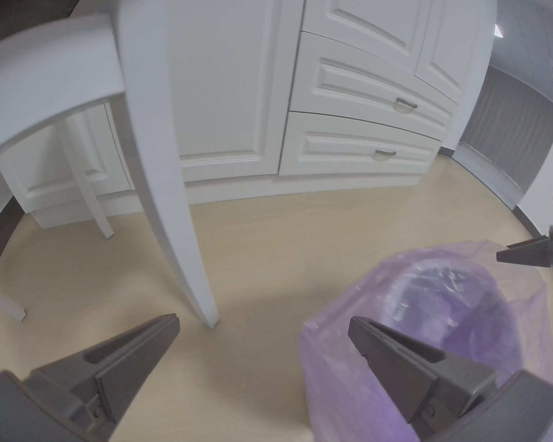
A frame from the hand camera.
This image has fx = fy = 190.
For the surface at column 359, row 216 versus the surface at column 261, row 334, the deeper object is the surface at column 359, row 216.
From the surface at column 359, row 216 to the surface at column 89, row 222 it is 0.846 m.
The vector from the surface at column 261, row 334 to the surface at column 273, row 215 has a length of 0.321 m.
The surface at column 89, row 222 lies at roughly 0.404 m from the camera.
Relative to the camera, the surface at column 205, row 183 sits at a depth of 0.489 m.
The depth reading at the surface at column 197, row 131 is 0.377 m.
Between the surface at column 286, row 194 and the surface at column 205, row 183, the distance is 0.264 m.
